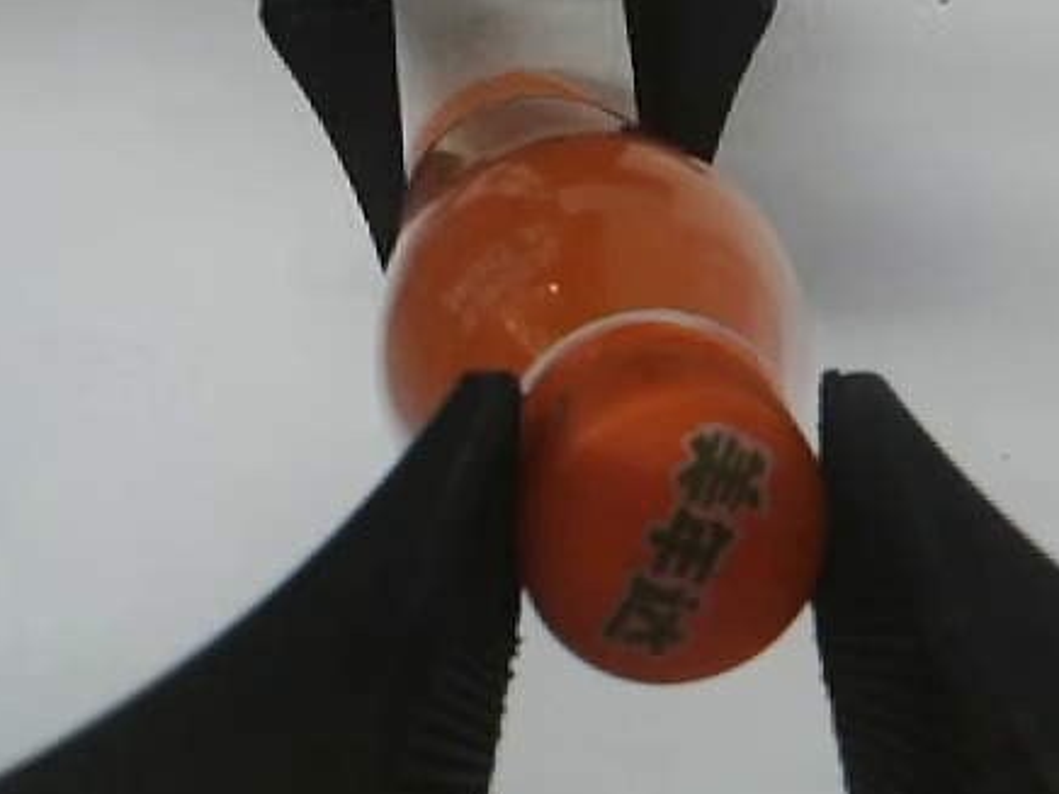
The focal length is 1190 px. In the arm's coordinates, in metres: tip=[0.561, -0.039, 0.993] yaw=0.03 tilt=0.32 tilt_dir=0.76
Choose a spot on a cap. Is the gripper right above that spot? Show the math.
Cap: pixel (674, 532)
Spot straight below the gripper: (674, 473)
Gap right in the picture ≈ -0.004 m
Gap up in the picture ≈ 0.001 m
Picture right, in the arm's axes = (cos(yaw), sin(yaw)) = (cos(0.03), sin(0.03)) = (1.000, 0.030)
Picture up, in the arm's axes = (-sin(yaw), cos(yaw)) = (-0.030, 1.000)
Move = gap right × picture right + gap up × picture up = -0.004 × (1.000, 0.030) + 0.001 × (-0.030, 1.000) = (-0.004, 0.001) m
New position = tip + move = (0.561, -0.039) + (-0.004, 0.001) = (0.557, -0.038) m
Distance to move = √((-0.004)² + 0.001²) = 0.004 m
Lined up (within 0.02 m)? 0.004 < 0.02, so yes
